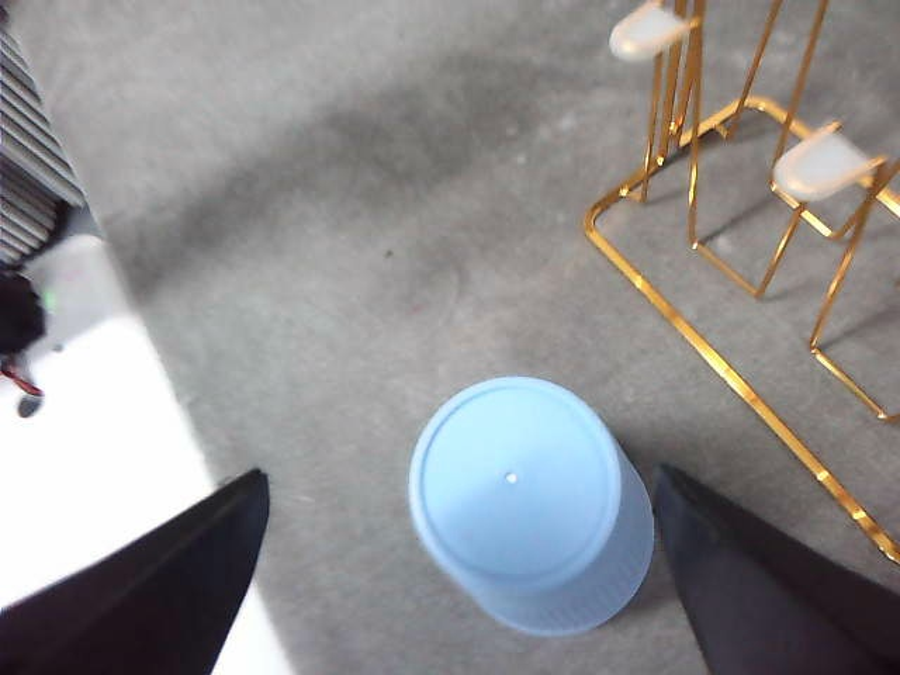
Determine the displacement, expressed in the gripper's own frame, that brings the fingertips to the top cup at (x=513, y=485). right by 1.7 cm, down by 4.9 cm, forward by 7.2 cm
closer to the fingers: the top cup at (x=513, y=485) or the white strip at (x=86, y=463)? the top cup
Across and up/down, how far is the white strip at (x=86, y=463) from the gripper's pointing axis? left by 22.0 cm, down by 13.3 cm
